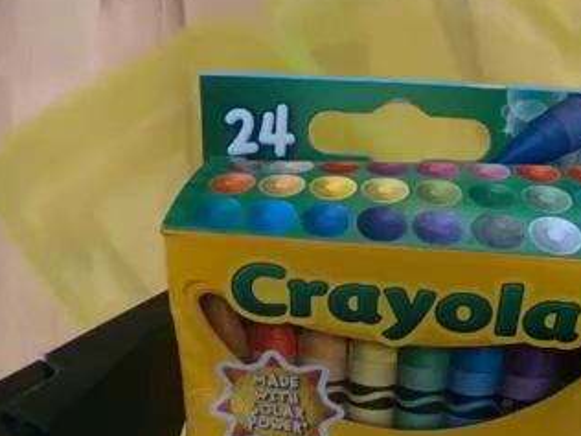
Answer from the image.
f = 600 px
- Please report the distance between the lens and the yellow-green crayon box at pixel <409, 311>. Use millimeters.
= 75
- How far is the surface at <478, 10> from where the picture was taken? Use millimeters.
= 307
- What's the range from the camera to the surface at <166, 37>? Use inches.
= 12.8
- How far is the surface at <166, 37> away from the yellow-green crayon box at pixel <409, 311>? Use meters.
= 0.284
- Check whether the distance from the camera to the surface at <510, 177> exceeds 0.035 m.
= yep
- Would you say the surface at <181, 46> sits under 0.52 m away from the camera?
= yep
